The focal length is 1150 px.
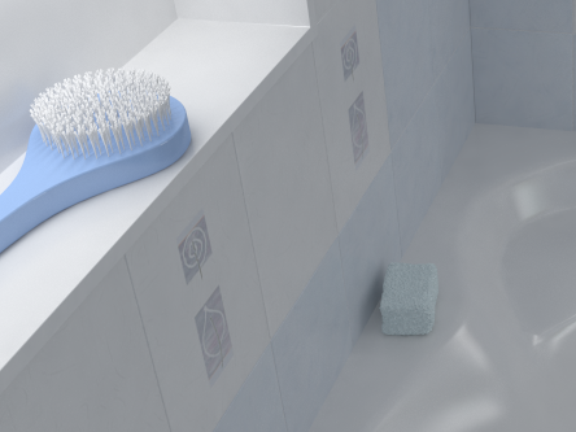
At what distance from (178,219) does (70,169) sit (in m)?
0.13

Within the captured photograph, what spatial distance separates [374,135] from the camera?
6.01ft

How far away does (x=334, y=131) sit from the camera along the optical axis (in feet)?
5.48

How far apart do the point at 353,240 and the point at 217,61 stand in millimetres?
434

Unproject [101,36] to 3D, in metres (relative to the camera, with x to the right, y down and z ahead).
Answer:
(-0.23, -0.22, 1.45)

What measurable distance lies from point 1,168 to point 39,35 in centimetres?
16

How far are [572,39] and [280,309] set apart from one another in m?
0.99

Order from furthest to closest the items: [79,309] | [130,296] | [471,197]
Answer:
[471,197], [130,296], [79,309]

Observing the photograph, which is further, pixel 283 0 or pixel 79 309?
pixel 283 0

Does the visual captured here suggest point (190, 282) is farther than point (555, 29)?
No

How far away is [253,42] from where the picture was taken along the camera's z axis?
1.52 meters

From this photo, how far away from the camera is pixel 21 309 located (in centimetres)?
108

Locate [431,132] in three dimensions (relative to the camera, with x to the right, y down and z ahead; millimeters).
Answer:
(265, -154, 2121)

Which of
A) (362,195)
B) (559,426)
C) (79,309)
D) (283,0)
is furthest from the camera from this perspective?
(559,426)

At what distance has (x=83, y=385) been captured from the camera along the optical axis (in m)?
1.14

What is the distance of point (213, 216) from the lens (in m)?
1.35

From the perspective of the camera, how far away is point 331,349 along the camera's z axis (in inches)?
69.1

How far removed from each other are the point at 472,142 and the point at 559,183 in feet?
0.69

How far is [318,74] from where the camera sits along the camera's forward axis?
159 centimetres

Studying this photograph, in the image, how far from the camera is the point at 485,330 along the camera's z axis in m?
1.88

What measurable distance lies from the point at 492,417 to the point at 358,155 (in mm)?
469

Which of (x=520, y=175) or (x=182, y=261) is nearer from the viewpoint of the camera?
(x=182, y=261)

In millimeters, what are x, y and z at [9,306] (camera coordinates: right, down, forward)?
(-250, 83, 1088)
